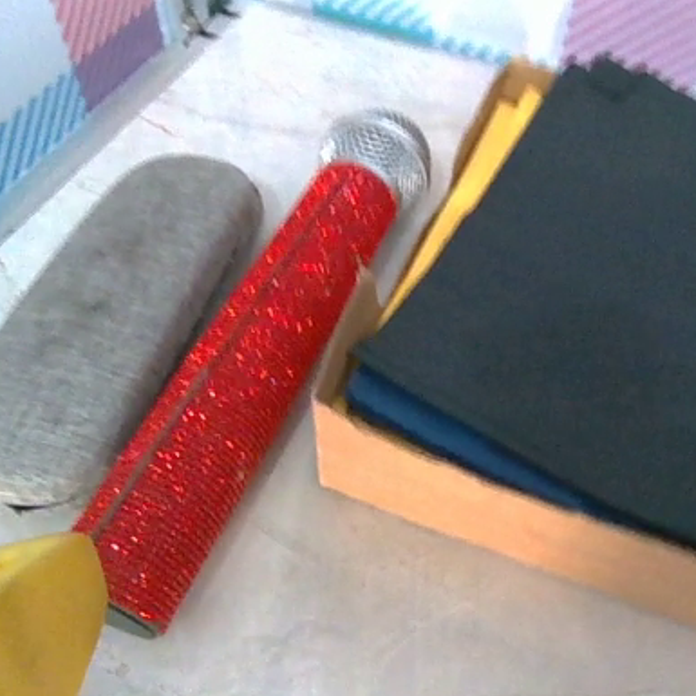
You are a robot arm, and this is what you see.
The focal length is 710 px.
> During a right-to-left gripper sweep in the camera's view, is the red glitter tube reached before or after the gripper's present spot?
after
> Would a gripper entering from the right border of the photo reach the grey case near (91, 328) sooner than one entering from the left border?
no
